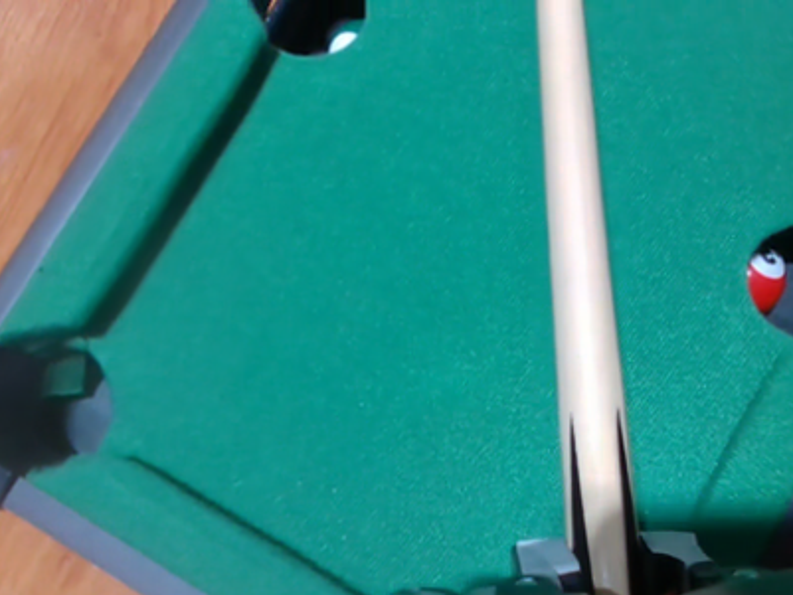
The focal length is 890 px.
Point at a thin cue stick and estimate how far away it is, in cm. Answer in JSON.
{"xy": [582, 257], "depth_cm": 18.3}
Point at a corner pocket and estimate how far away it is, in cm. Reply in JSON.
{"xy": [30, 402], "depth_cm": 27.6}
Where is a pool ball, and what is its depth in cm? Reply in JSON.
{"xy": [770, 283], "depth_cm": 29.0}
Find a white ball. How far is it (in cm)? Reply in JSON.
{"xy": [339, 40], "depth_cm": 30.2}
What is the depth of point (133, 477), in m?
0.248
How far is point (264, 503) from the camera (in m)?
0.260
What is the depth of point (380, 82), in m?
0.276
